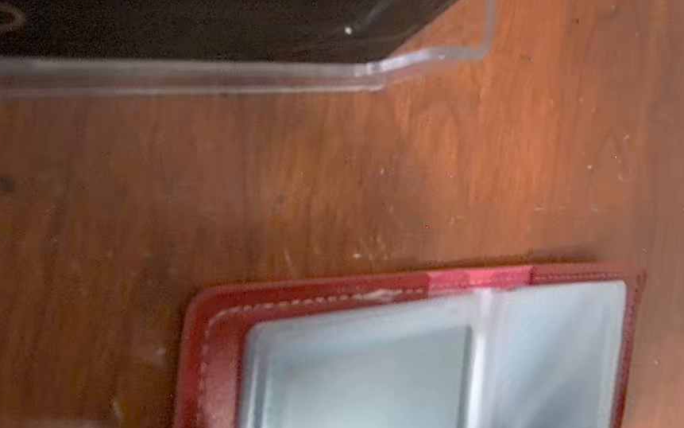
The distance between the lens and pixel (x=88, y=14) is 7 cm.
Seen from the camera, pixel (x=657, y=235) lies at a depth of 21 cm.
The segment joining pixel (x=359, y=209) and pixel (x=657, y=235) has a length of 15 cm.
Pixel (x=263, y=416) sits 11 cm from the camera.
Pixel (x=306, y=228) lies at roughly 11 cm from the camera.
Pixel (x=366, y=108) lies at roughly 12 cm from the camera.
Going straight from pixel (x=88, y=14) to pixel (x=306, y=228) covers 6 cm.
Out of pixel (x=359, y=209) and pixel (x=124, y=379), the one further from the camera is pixel (x=359, y=209).
